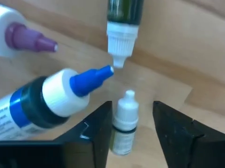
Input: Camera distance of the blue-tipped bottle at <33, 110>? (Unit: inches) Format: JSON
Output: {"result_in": 3.4}
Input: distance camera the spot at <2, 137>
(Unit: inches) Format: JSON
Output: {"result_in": 3.8}
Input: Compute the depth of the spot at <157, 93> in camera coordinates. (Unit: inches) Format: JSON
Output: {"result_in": 4.3}
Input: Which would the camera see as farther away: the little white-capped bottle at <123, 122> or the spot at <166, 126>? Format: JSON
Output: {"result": "little white-capped bottle at <123, 122>"}
